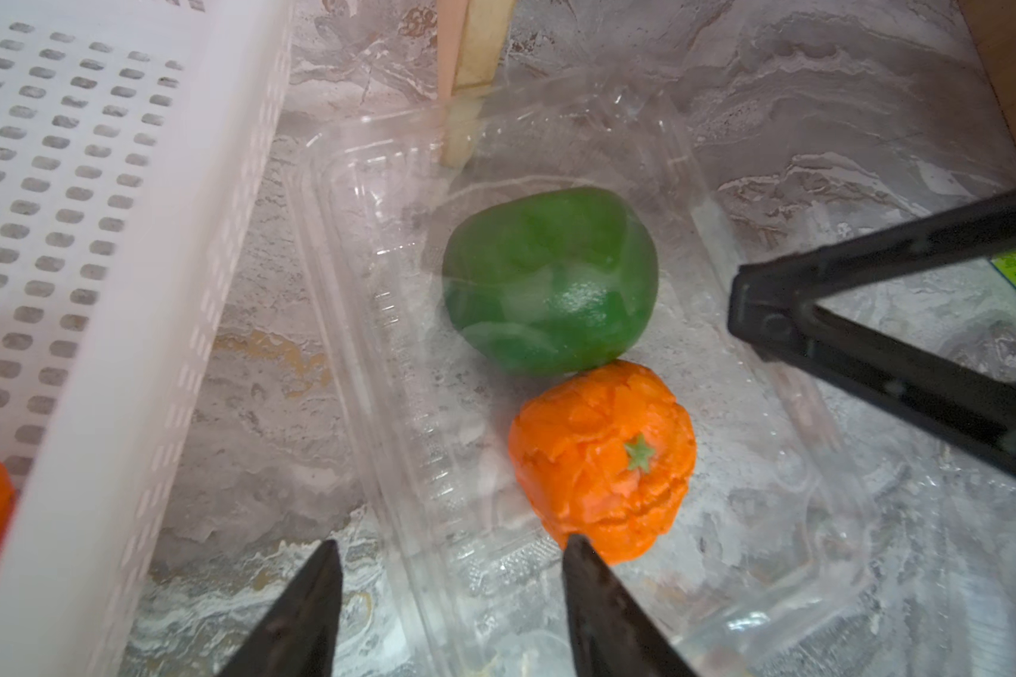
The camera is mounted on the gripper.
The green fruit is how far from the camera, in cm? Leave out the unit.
11.8
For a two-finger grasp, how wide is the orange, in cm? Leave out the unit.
5.7
